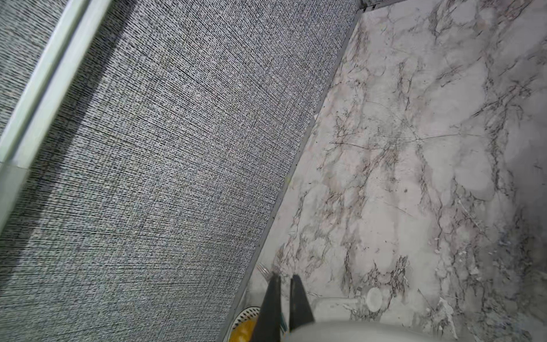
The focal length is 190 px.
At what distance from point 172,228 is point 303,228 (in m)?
0.298

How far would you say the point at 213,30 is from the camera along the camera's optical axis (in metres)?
0.377

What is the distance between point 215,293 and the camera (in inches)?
21.32

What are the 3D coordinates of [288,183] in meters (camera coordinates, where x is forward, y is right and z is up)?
(0.561, 0.045, -0.035)

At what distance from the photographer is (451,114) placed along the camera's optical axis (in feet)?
1.150

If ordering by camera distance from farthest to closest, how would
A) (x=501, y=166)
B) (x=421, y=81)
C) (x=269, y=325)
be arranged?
(x=421, y=81) → (x=501, y=166) → (x=269, y=325)

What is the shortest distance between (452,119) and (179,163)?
0.529 m

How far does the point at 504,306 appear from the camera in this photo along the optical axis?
243 millimetres

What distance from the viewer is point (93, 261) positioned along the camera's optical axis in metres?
0.360

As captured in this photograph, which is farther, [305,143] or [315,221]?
[305,143]

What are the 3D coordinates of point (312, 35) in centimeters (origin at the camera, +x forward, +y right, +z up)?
(51.5, 10.5, 33.5)

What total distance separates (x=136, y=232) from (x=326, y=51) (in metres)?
0.623

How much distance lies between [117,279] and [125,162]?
221mm

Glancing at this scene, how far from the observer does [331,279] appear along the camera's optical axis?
397 mm

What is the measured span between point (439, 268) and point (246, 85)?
48.4 cm

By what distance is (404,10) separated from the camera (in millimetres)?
482

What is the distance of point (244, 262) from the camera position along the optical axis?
567 millimetres

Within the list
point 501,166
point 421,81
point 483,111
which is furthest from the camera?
point 421,81

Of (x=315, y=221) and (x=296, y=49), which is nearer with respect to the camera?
(x=315, y=221)

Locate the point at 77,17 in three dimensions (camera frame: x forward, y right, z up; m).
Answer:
(0.261, -0.248, 0.183)

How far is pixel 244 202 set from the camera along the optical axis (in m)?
0.520

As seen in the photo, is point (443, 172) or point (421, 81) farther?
point (421, 81)

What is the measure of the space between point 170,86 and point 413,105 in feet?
1.578
